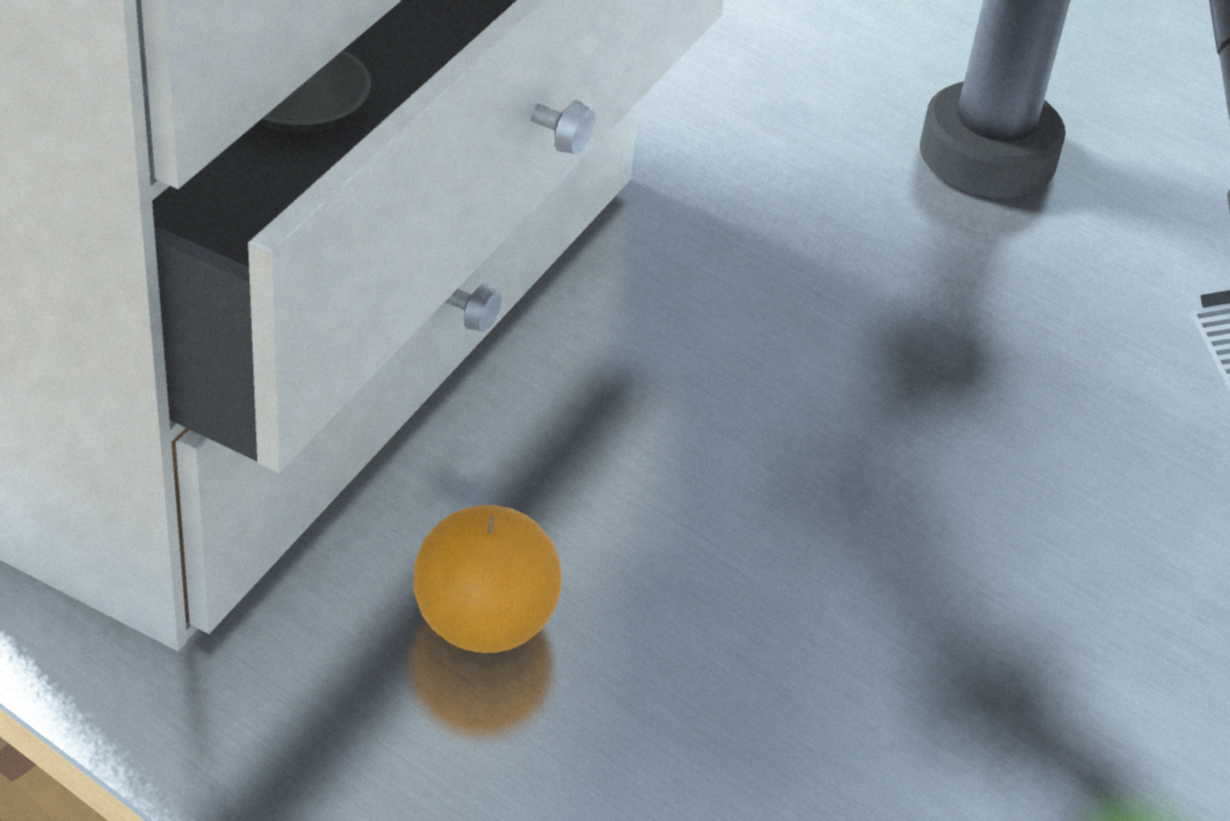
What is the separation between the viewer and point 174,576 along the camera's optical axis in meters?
1.104

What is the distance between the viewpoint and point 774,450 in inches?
50.53

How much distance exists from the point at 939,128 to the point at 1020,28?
9.6cm

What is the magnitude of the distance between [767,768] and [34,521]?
15.54 inches

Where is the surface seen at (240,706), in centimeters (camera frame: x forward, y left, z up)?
(111.9, 18.9, -14.9)

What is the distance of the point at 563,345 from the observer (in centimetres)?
133.3

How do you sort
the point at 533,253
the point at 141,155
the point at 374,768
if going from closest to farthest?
the point at 141,155, the point at 374,768, the point at 533,253

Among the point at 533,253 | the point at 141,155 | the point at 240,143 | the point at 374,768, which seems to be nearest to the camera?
the point at 141,155

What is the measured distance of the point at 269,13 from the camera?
37.31 inches

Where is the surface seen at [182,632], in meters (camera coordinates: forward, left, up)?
(1.136, 0.222, -0.114)

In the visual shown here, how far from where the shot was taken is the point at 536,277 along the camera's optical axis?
1357mm

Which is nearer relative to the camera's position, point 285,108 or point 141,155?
point 141,155

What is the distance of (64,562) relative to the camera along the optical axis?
1.144 metres

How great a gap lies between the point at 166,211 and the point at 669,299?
0.348 meters

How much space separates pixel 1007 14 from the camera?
4.582ft

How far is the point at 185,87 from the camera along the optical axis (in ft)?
2.989

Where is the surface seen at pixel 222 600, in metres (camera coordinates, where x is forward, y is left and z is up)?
(1.137, 0.202, -0.097)

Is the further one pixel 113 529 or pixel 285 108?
pixel 285 108

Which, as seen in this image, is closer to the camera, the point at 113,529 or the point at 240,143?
the point at 113,529

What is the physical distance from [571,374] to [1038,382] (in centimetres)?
28.4

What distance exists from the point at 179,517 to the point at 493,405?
252 mm

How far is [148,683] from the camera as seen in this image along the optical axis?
3.691 ft

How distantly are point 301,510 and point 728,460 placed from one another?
0.828ft
